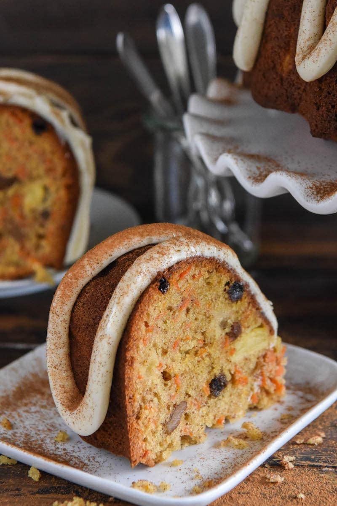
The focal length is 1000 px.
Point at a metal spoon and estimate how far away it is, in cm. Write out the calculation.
Pixel: (173, 54)
Edges: (165, 4), (182, 112)
Size in the image = sqrt((182 - 165)^2 + (112 - 4)^2) = 109 px
Actual size ≈ 6.6 cm
Distance = focal length * actual size / size in the image = 1000 * 6.6 / 109 = 60.6 cm
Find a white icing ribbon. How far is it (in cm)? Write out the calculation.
Pixel: (117, 320)
Edges: (52, 393), (198, 238)
Size in the image = sqrt((198 - 52)^2 + (393 - 238)^2) = 213 px
Actual size ≈ 8.8 cm
Distance = focal length * actual size / size in the image = 1000 * 8.8 / 213 = 41.3 cm
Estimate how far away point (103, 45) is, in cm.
72.3
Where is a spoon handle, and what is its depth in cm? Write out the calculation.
Pixel: (142, 75)
Edges: (118, 33), (168, 117)
Size in the image = sqrt((168 - 118)^2 + (117 - 33)^2) = 98 px
Actual size ≈ 6.0 cm
Distance = focal length * actual size / size in the image = 1000 * 6.0 / 98 = 61.2 cm
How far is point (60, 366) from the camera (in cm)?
42.7
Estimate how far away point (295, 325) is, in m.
0.567
